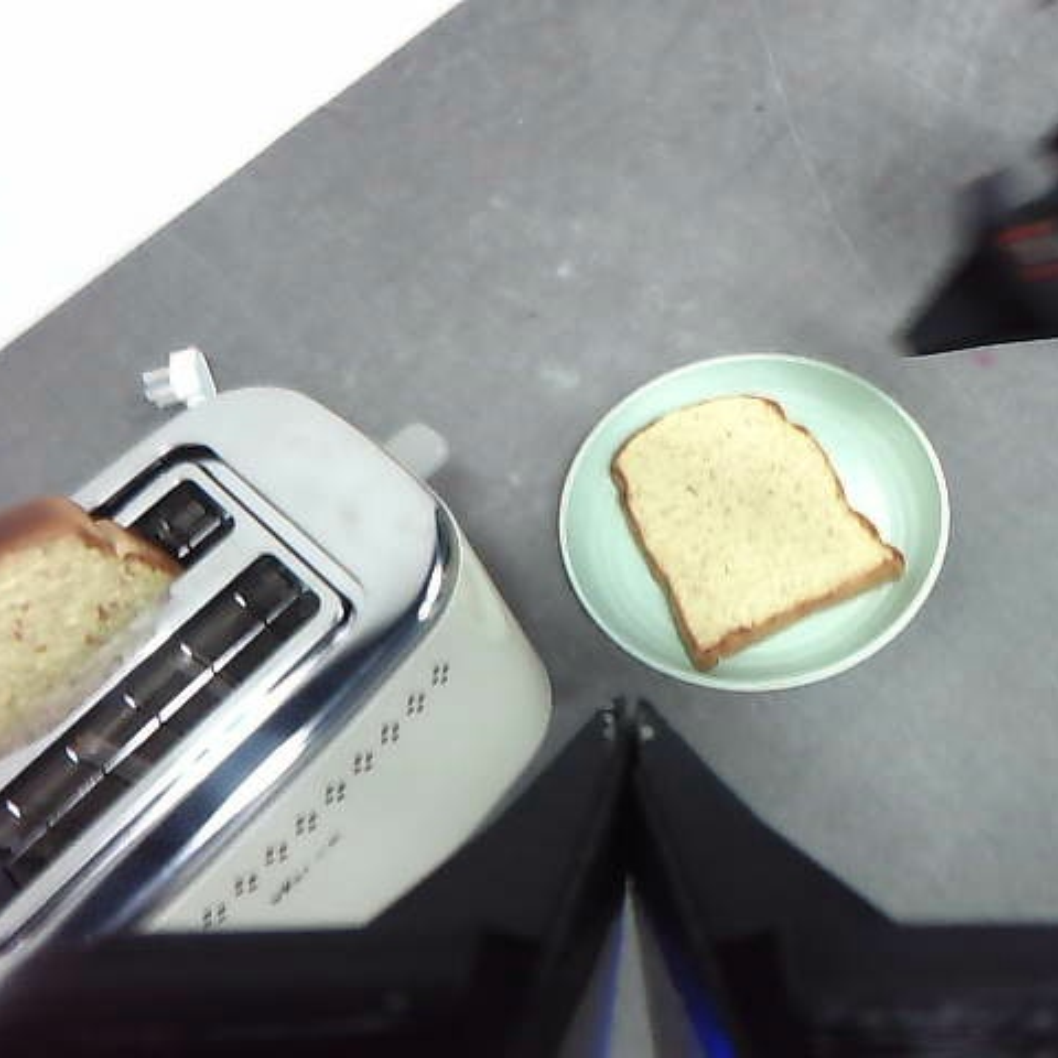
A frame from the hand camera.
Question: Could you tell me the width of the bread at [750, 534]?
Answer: roughly 4.2 in

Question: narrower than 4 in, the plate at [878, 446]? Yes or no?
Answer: no

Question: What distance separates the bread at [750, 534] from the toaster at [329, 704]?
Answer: roughly 9.6 in

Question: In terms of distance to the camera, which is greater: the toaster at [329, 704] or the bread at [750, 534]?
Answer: the bread

